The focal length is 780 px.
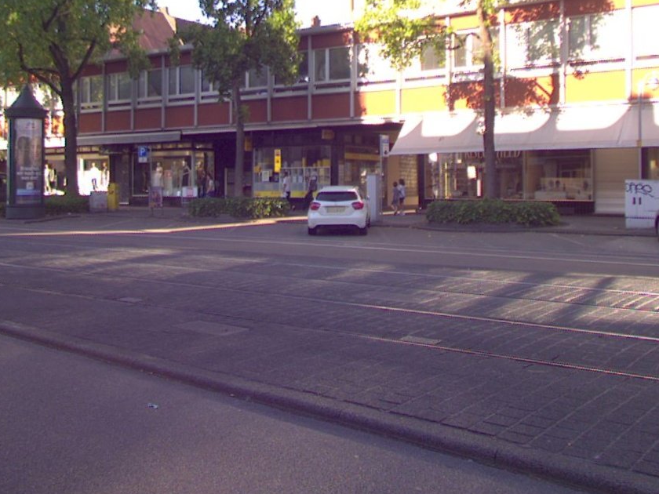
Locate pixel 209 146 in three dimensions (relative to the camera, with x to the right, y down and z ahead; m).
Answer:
(-6.53, -5.37, 42.20)

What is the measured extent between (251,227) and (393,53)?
7663 mm

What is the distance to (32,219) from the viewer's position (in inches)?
1224

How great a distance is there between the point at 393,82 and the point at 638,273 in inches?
914

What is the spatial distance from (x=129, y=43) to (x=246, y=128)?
21.8 ft

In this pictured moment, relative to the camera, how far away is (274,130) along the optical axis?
35627mm

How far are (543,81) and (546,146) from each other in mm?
2585

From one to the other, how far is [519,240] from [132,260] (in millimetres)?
11715

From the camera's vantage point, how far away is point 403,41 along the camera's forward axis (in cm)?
2676

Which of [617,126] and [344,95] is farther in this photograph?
[344,95]

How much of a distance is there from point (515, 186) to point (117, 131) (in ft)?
67.9

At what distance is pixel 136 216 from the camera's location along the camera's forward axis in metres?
35.1

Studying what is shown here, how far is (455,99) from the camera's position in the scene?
100 ft

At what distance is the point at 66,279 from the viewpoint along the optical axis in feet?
35.7

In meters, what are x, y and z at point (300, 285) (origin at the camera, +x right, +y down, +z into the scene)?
(-0.37, 0.47, 10.19)

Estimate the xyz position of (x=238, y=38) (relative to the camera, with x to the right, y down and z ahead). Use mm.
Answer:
(-3406, -7499, 28346)

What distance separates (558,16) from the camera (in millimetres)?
28086

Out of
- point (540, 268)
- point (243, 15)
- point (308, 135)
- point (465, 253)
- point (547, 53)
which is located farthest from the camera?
point (308, 135)

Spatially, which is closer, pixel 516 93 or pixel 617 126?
pixel 617 126

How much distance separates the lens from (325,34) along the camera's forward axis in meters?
33.5

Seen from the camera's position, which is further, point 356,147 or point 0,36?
point 356,147

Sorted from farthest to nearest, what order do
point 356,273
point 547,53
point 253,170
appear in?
point 253,170 → point 547,53 → point 356,273

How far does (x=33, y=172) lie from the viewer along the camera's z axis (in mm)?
30976
